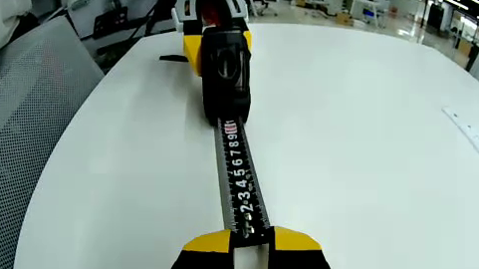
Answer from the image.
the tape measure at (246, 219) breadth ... 0.026 meters
